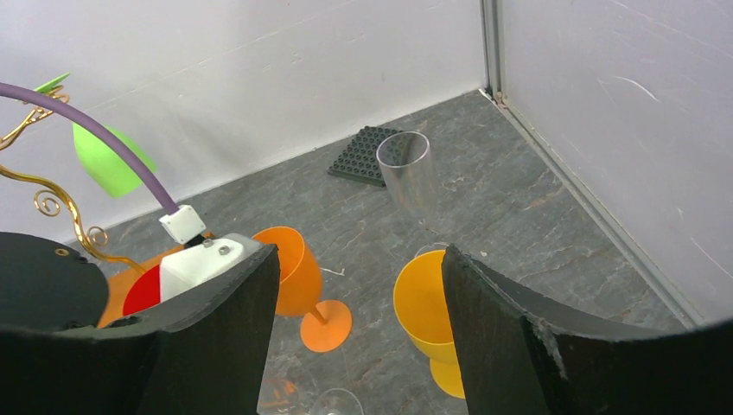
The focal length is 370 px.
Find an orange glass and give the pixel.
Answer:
(294, 266)

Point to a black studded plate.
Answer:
[370,155]

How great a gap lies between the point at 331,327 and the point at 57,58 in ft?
2.096

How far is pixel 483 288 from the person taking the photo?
9.7 centimetres

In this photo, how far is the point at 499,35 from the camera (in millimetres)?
686

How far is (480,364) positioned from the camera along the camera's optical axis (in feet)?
0.332

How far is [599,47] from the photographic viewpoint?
16.79 inches

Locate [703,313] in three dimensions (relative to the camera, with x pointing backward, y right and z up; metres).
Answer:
(-0.399, 0.364, -0.113)

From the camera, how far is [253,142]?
2.591 feet

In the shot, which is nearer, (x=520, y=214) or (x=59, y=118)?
(x=520, y=214)

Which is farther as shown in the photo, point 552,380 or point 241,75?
point 241,75

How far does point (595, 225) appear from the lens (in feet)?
1.584

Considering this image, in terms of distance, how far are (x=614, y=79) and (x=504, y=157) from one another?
0.679ft

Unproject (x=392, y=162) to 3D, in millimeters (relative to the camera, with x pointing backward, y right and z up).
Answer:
(-392, 29, 48)

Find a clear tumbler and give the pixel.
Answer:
(406, 171)

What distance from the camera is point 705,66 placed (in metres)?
0.307

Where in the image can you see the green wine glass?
(108,162)

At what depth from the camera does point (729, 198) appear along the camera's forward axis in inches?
12.90

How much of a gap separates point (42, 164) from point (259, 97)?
0.464 metres

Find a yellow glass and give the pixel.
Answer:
(425, 304)

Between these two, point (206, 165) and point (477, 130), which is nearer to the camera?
point (477, 130)

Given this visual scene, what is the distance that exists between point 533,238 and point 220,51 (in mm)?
598
